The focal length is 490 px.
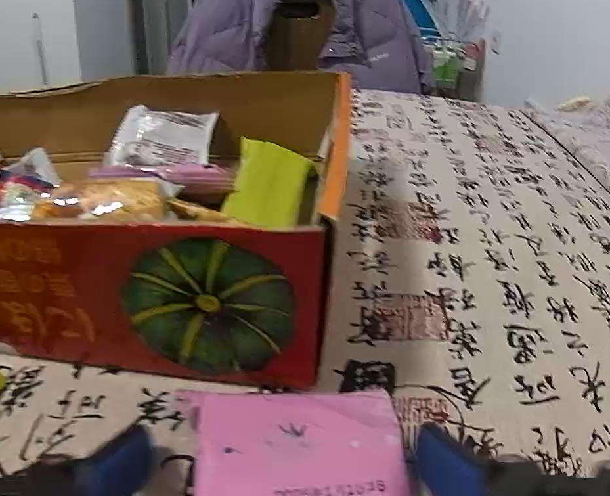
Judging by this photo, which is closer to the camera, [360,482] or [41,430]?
[360,482]

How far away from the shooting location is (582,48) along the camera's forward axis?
97.4cm

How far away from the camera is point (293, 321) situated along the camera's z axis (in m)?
0.155

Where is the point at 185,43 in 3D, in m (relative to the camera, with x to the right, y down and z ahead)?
(-0.275, -0.494, 1.070)

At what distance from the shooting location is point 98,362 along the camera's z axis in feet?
0.586

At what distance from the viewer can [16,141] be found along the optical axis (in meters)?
0.369

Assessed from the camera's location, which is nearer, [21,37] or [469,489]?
[469,489]

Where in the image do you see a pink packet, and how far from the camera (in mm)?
(300, 475), 112 mm

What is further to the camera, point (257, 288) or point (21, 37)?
point (21, 37)

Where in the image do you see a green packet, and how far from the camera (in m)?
(270,183), 0.257 m

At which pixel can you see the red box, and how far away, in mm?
(54, 292), 157 mm

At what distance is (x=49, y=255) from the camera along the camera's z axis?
14.7 centimetres

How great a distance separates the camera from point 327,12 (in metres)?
1.014

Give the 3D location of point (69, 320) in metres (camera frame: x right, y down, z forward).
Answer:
(-0.087, 0.025, 0.165)

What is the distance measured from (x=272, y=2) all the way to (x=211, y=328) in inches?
40.05

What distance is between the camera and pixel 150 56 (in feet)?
11.675

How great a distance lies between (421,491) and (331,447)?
32 millimetres

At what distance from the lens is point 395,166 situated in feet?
1.196

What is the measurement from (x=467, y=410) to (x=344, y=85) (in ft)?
0.665

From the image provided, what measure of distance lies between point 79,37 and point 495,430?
9.396 feet
